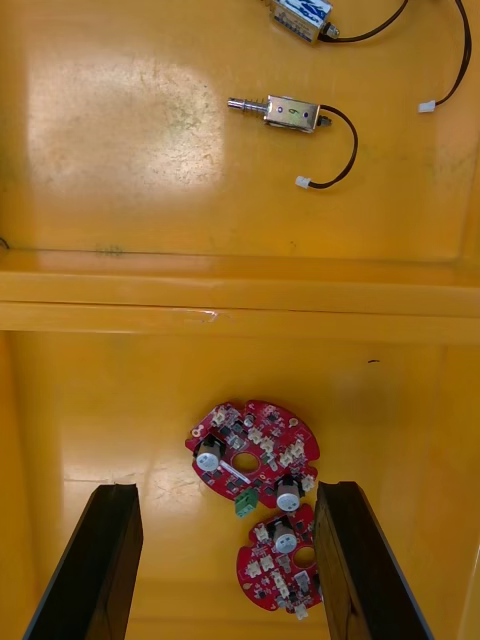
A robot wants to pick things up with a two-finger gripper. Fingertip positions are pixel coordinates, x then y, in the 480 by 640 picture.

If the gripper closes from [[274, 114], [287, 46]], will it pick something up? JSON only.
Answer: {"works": false, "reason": "finger_hits_object"}

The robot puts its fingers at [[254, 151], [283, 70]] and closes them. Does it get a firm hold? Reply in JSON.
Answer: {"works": true}

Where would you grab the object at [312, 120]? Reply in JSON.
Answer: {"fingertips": [[263, 145], [279, 80]]}

